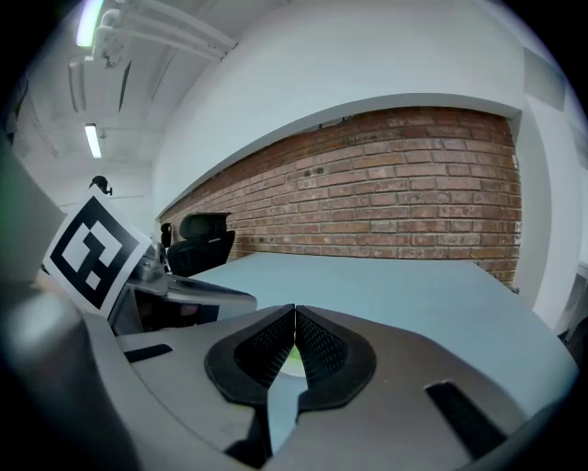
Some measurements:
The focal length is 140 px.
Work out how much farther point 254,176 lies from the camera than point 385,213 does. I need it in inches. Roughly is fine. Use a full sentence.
From the viewpoint, point 254,176 is farther than point 385,213 by approximately 13 inches.
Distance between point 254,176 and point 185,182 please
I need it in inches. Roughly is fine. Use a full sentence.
The direct distance between point 254,176 and point 185,182 works out to 39 inches.
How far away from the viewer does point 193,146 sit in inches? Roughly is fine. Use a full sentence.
The distance from the camera to point 193,146 is 41 inches.
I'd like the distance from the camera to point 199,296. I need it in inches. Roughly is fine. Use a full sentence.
Relative to the camera, point 199,296 sits at a depth of 3 inches.
